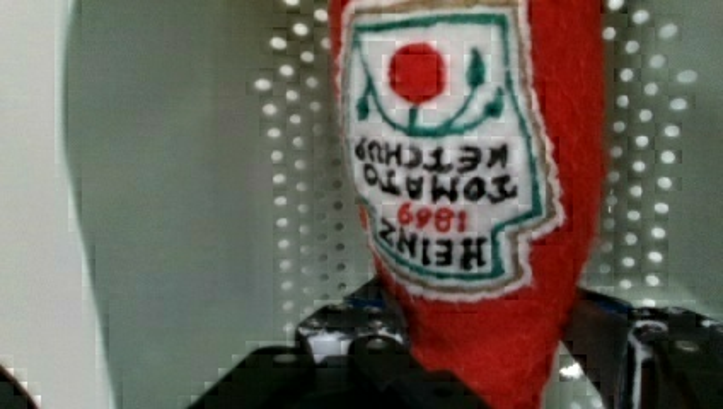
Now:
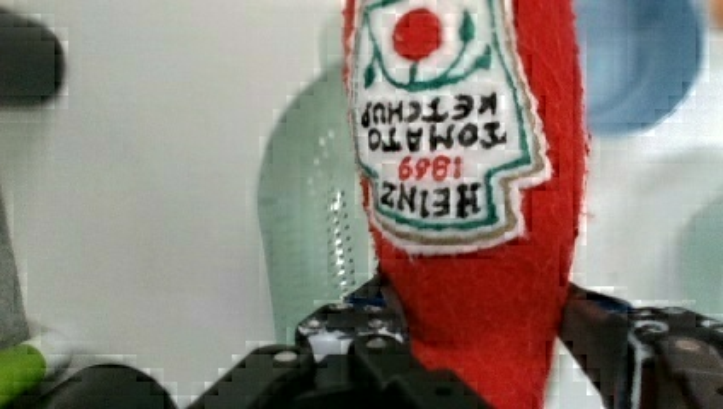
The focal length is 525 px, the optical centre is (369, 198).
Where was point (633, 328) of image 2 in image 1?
on the gripper
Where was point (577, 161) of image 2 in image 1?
moved
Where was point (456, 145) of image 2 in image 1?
moved
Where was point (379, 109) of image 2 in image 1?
moved
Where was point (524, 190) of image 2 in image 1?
moved
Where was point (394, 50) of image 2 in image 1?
moved
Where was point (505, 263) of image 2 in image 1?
moved
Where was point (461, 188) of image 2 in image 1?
moved
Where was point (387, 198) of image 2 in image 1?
moved
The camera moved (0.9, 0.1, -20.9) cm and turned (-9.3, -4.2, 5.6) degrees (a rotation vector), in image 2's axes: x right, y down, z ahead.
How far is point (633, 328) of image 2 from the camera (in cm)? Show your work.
Match in image 1: it moves with the camera, so can't triangulate
Depth by eye ≈ 12.2 cm
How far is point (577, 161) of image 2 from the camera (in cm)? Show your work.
Match in image 1: it moved, so can't triangulate
Depth by eye ≈ 13.0 cm
